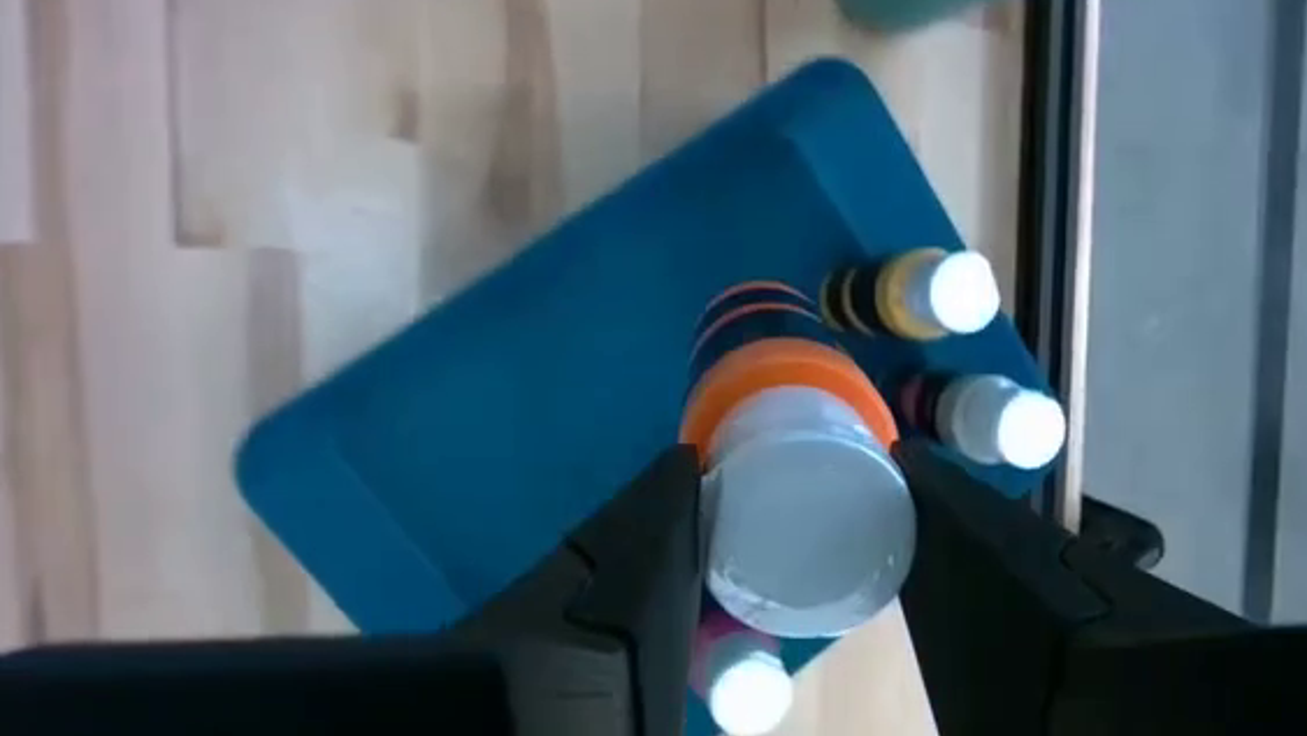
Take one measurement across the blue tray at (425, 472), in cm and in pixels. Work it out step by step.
Actual span ≈ 25.2 cm
Edges: (300, 559), (911, 157)
Span in pixels = sqrt((911 - 300)^2 + (559 - 157)^2) = 731 px
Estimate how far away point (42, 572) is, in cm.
27.9
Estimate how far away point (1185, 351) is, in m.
1.403
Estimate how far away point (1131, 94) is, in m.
1.338
